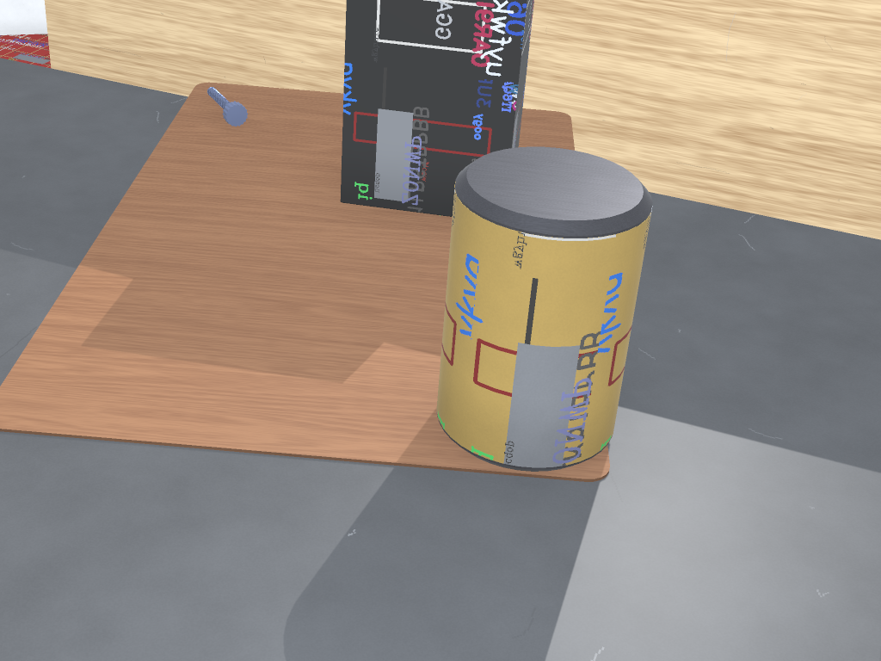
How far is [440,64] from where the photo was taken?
637mm

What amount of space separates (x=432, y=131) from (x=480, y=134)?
2.6 cm

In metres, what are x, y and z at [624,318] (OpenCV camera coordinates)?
(0.069, -0.004, 0.464)

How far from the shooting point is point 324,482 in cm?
47.5

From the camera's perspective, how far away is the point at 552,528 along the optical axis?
0.460 m

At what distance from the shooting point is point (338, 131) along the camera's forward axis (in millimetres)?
776

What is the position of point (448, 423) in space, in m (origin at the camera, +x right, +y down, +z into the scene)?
(0.003, 0.037, 0.494)

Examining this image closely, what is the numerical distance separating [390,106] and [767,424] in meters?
0.262

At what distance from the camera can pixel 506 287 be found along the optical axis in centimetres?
44.5

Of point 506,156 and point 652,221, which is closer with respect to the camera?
point 506,156

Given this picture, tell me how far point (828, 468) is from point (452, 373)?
16.0cm

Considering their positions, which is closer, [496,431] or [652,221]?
[496,431]

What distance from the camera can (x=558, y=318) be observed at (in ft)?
1.466

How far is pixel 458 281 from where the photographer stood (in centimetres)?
46.3

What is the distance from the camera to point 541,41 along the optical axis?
3.434 ft

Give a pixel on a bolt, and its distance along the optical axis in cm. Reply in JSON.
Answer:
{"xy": [230, 110], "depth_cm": 76.3}

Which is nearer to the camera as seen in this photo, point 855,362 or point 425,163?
point 855,362

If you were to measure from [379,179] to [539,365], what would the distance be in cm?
24.8
